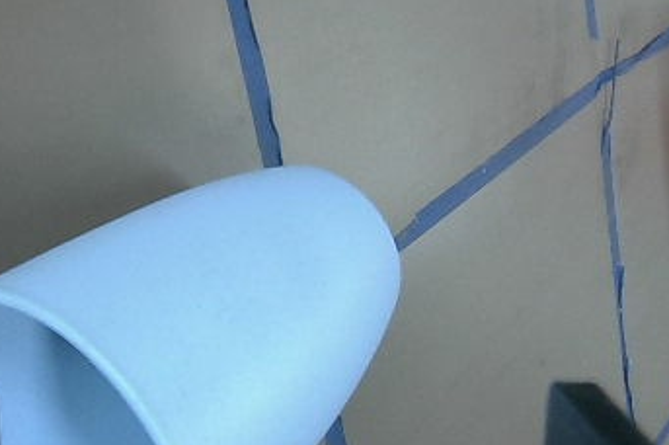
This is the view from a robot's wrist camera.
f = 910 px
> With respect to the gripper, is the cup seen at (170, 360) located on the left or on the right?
left
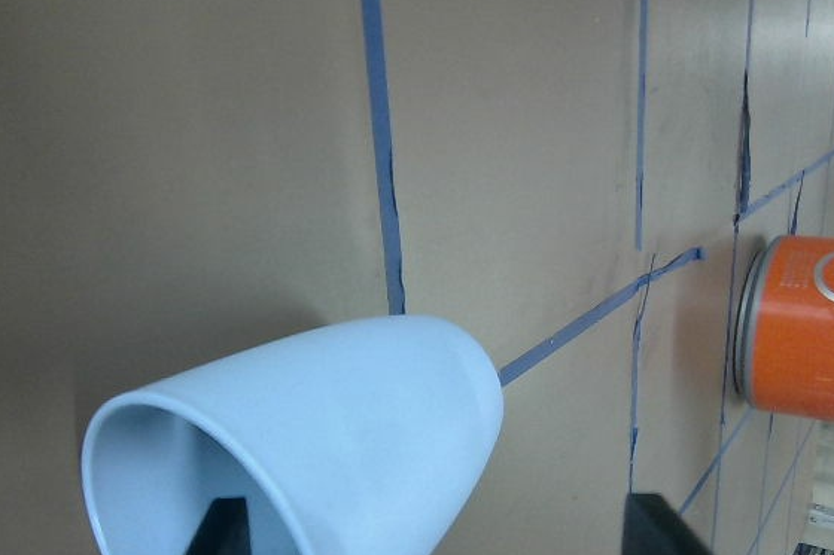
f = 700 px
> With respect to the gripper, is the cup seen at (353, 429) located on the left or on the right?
left
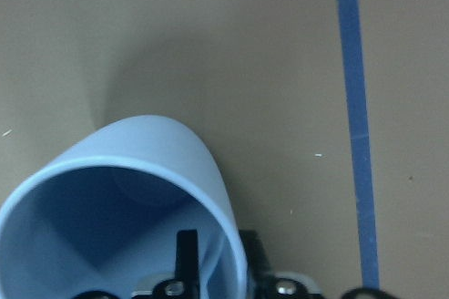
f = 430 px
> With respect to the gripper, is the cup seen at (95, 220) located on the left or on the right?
left
